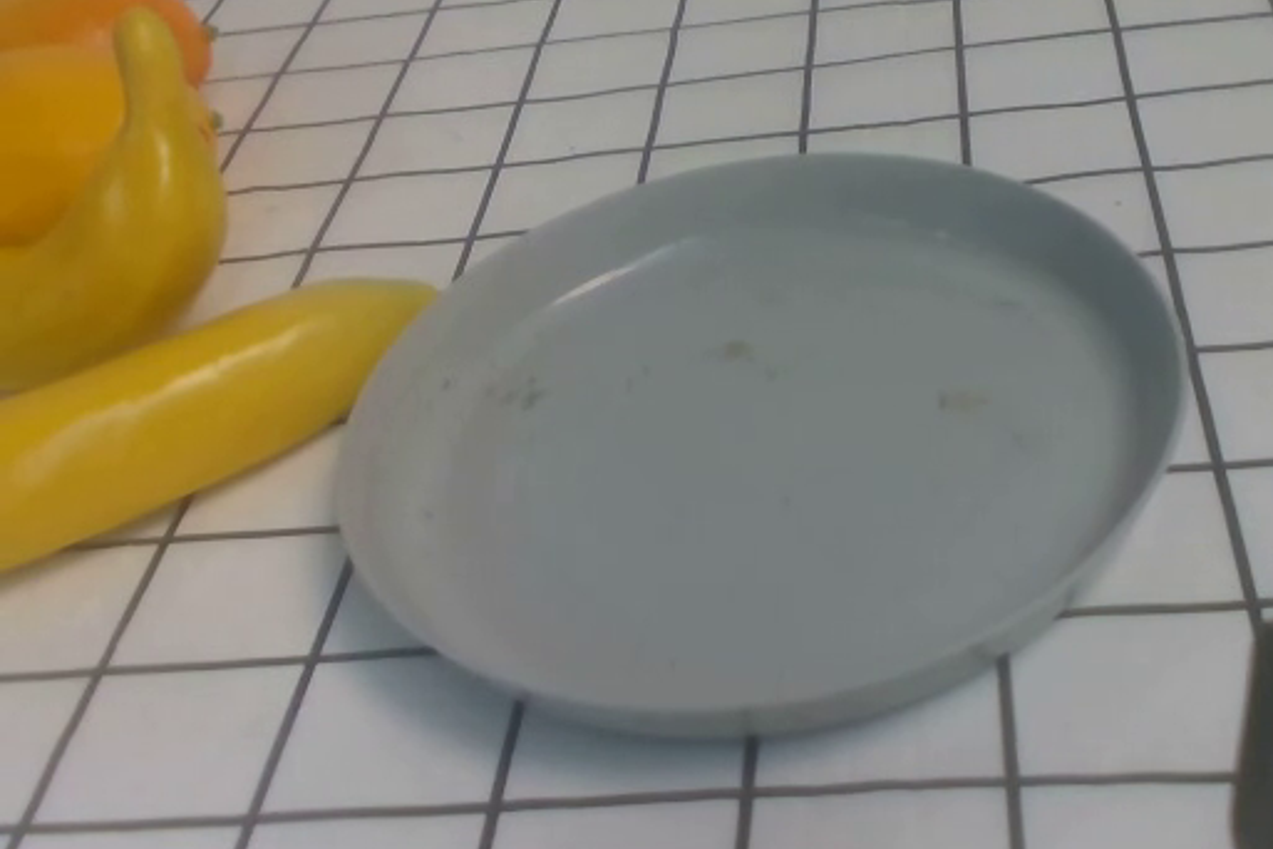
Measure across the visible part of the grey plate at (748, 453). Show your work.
Actual span ≈ 18.9 cm
Edges: (335, 490), (1180, 405)
Span in the image = √((1180 − 335)² + (490 − 405)²) = 849 px
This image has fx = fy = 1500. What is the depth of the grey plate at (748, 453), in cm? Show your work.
Depth = focal length × actual span / span in the image = 1500 × 18.9 / 849 = 33.4 cm
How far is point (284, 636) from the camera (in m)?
0.334
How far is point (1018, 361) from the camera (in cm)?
36.4
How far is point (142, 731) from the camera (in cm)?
32.0
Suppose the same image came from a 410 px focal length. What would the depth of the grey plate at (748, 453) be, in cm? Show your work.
Depth = focal length × actual span / span in the image = 410 × 18.9 / 849 = 9.1 cm
